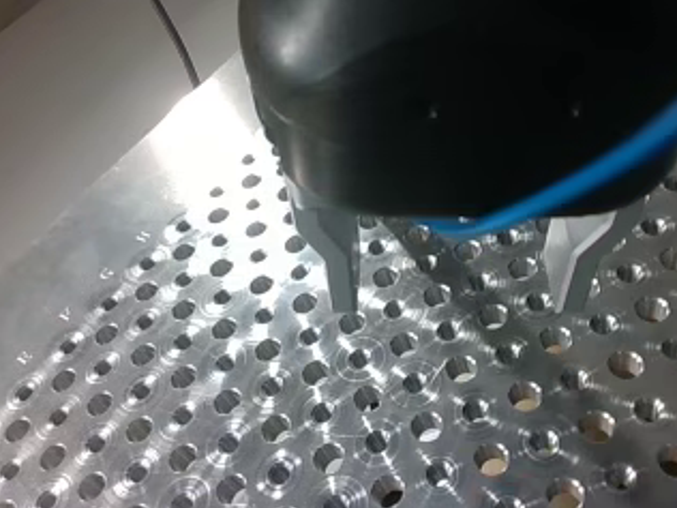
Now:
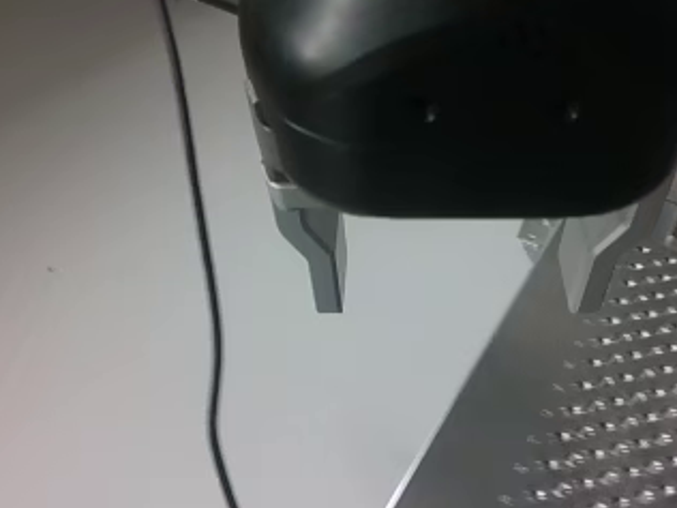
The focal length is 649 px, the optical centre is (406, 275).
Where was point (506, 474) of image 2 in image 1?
out of view
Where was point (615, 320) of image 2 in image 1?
out of view
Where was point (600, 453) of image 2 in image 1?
out of view
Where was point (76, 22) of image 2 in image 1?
out of view
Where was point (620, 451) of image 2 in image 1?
out of view
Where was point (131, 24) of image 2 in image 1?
out of view
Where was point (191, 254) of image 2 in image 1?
out of view
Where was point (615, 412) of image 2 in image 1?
out of view
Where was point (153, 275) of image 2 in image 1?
out of view
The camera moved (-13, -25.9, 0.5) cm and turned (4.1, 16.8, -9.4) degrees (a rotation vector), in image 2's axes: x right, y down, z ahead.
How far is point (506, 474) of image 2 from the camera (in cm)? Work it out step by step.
Same point in image 1: out of view, so can't triangulate
Depth by eye: about 34.8 cm
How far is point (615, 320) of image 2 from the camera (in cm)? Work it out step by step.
Same point in image 1: out of view, so can't triangulate
Depth by eye: about 43.2 cm
